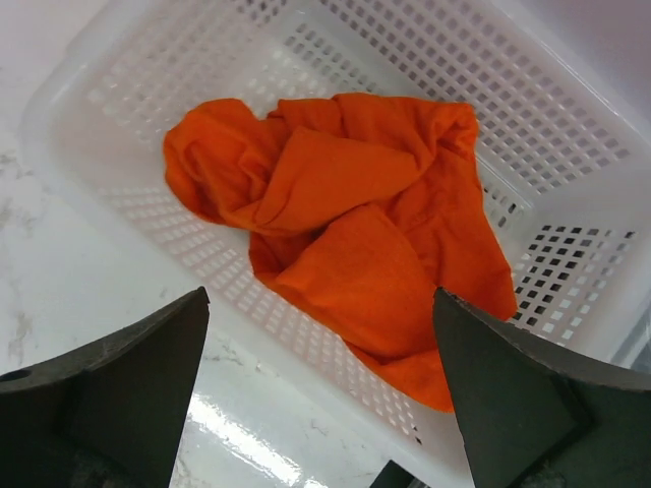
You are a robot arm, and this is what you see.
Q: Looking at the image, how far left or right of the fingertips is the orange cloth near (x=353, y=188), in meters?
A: Right 0.024 m
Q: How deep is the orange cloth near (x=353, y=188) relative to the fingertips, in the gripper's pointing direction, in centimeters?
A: Roughly 12.8 cm
